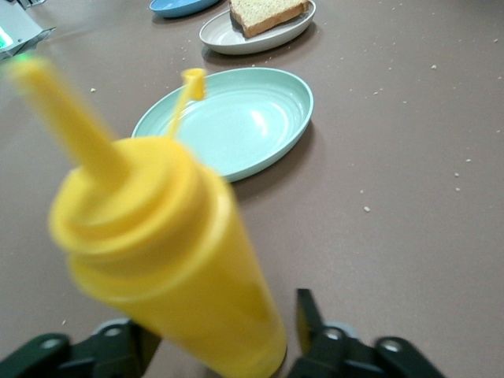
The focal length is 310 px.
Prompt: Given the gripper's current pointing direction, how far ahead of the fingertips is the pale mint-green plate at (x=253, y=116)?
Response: Depth-wise, along the approach, the pale mint-green plate lies in front of the fingers by 19.9 cm.

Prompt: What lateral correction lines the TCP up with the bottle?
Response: The lateral offset of the bottle from the gripper fingertips is 1.4 cm to the left.

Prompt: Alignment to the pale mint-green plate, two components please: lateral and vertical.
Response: For the TCP to aim directly at the pale mint-green plate, the required in-plane correction is 1.2 cm to the right and 12.2 cm up.

